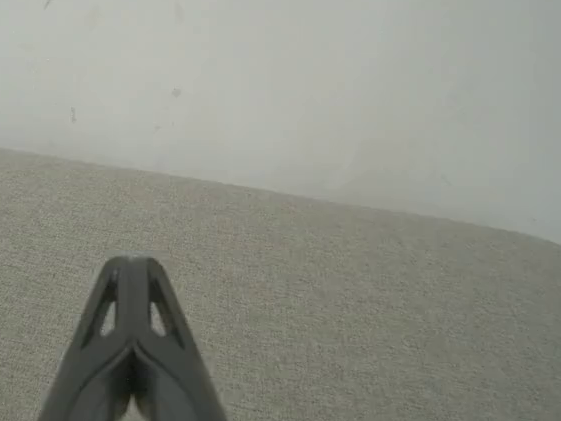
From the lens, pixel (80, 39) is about 51.6 cm away.
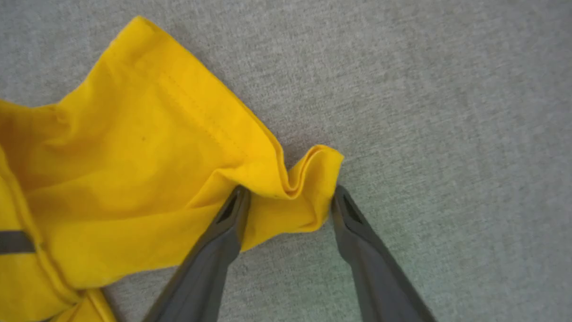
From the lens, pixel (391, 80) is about 10.2 cm away.
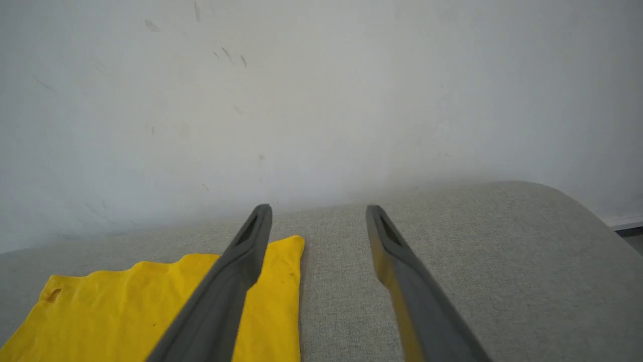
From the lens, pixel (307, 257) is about 30.4 cm away.
